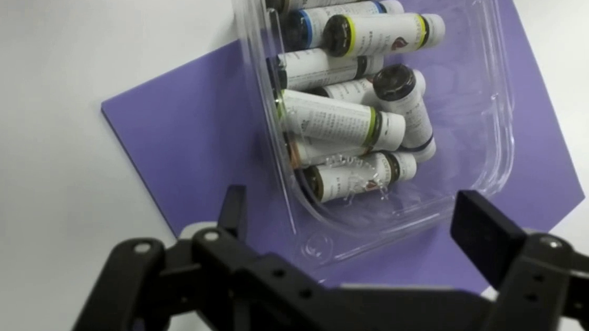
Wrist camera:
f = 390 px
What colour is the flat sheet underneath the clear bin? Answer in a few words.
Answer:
Purple.
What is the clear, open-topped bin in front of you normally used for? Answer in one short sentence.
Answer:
It is normally used for holding and organising small items.
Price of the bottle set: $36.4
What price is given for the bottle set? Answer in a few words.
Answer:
$36.4
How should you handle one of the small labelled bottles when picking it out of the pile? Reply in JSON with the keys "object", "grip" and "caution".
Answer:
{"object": "small labelled bottle", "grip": "close your jaws gently across the round body", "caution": "lift slowly, as the neighbouring bottles may roll"}
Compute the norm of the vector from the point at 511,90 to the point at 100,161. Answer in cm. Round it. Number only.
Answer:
32
